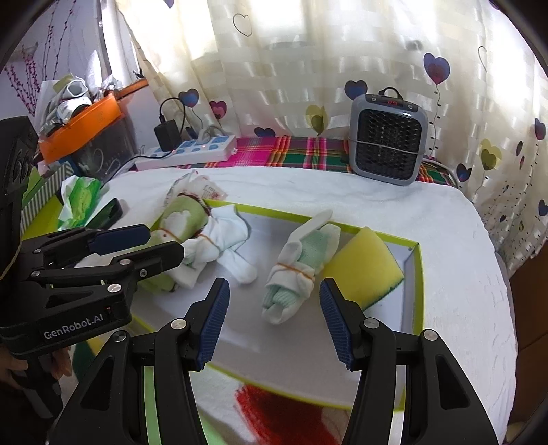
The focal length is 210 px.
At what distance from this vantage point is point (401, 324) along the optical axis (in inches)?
5.72

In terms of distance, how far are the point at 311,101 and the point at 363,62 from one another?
0.137m

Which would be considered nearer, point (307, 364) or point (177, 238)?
point (307, 364)

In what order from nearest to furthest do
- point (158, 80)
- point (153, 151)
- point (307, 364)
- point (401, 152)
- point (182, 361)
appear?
point (182, 361) → point (307, 364) → point (401, 152) → point (158, 80) → point (153, 151)

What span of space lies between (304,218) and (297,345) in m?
0.116

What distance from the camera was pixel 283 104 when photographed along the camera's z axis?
1.231ft

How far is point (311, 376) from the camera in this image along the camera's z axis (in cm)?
13.1

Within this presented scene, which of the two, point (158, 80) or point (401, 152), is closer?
point (401, 152)

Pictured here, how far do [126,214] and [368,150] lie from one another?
39.5cm

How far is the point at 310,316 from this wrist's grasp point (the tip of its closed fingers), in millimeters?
60

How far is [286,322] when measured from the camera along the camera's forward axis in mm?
164

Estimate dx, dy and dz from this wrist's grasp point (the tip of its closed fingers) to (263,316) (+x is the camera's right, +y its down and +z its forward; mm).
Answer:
(-8, 32, 25)

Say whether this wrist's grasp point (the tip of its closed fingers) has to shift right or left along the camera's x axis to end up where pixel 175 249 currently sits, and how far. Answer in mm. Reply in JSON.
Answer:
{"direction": "left", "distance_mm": 68}

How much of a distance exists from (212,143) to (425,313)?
0.451m

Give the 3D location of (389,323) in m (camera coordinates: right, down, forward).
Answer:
(0.101, 0.082, 0.149)

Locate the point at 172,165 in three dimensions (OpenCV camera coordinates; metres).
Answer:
(-0.217, -0.139, 0.404)

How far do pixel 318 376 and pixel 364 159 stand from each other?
283mm

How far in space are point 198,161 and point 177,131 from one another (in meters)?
0.111

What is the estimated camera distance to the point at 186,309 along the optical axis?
178 millimetres

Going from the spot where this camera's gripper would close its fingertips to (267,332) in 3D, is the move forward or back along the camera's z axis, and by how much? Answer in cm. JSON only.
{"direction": "forward", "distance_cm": 3.0}

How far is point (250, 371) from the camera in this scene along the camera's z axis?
0.138 metres

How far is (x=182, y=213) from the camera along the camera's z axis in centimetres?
20.5

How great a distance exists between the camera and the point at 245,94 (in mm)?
363

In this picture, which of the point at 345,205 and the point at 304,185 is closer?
the point at 345,205

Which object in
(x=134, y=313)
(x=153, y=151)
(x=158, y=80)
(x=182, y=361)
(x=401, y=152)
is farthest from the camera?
(x=153, y=151)

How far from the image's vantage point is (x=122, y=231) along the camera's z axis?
0.142m

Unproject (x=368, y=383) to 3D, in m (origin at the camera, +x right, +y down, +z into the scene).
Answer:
(0.028, 0.046, 0.045)
